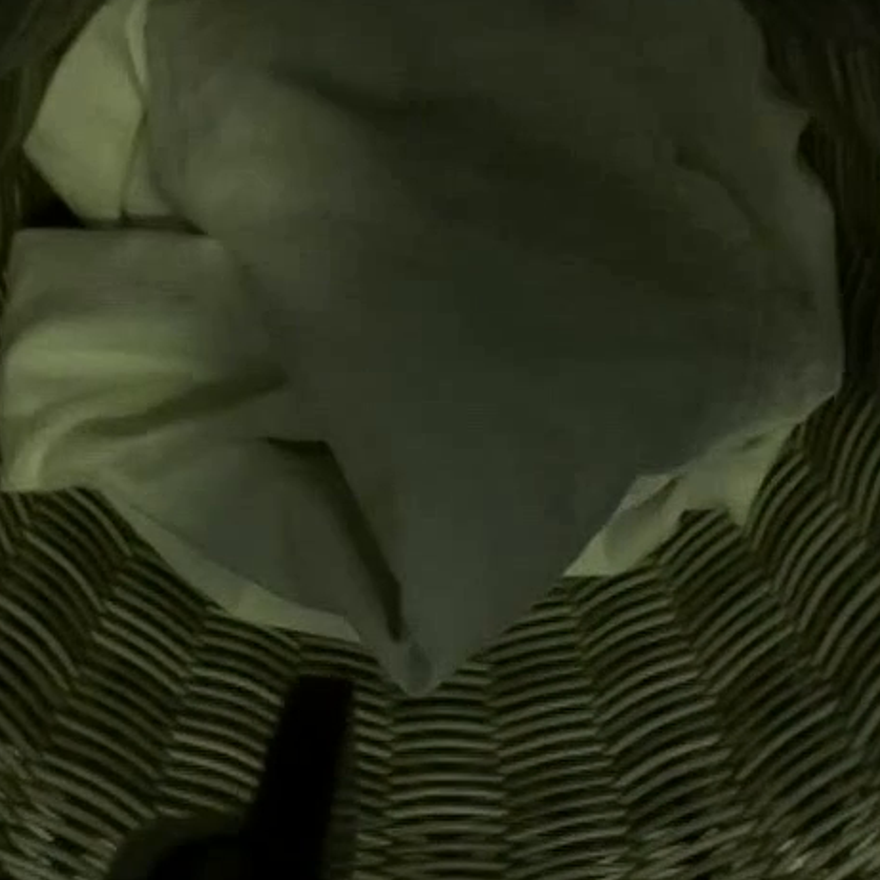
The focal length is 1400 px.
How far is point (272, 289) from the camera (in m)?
0.291
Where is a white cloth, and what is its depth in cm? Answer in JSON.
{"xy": [531, 247], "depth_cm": 29.7}
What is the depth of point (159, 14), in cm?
29.7
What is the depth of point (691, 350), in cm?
30.8
